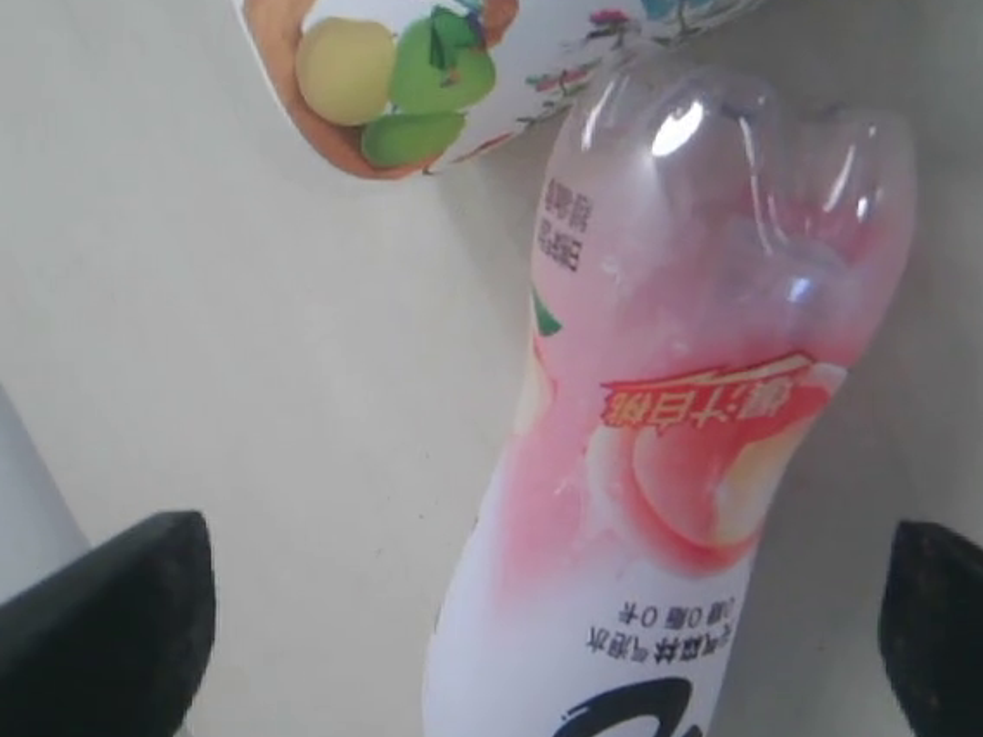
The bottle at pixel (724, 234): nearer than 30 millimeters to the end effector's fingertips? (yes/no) No
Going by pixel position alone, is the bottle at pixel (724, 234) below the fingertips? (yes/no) No
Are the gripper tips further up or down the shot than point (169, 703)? Up
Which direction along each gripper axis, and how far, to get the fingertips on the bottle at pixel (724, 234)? 26 millimeters to the right, 42 millimeters up, 32 millimeters forward
